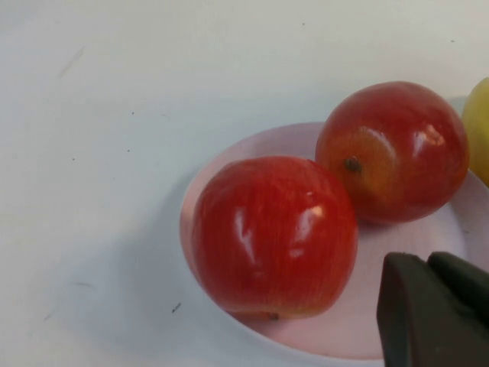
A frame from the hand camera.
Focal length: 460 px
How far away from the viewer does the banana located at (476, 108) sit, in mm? 323
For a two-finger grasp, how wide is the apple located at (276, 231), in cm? 8
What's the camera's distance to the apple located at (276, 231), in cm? 19
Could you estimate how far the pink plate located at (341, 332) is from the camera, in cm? 24
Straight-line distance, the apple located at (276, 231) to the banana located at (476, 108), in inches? 8
